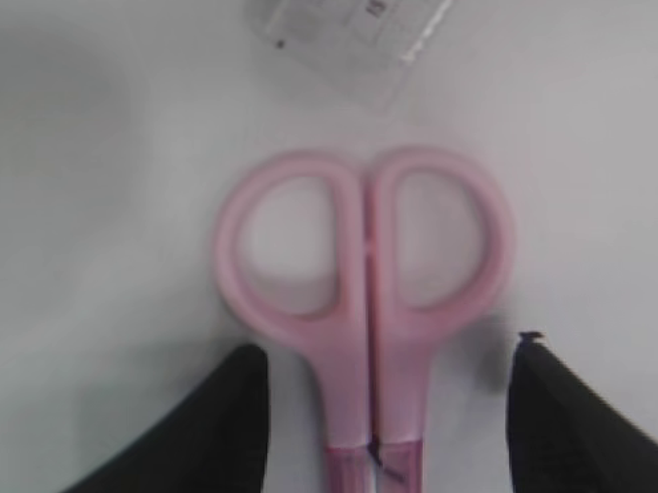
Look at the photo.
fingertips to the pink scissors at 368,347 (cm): 0.9
